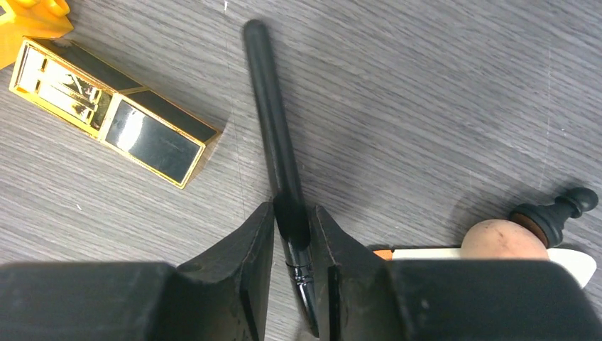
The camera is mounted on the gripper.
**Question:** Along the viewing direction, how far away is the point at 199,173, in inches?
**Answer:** 5.8 in

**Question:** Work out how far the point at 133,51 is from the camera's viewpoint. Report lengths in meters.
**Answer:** 0.129 m

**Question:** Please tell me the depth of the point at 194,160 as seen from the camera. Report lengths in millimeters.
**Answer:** 120 mm

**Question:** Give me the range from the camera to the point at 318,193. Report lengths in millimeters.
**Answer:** 147 mm

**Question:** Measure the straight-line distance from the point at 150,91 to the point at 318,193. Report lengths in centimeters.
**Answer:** 8.7 cm

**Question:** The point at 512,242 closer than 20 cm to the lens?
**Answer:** yes

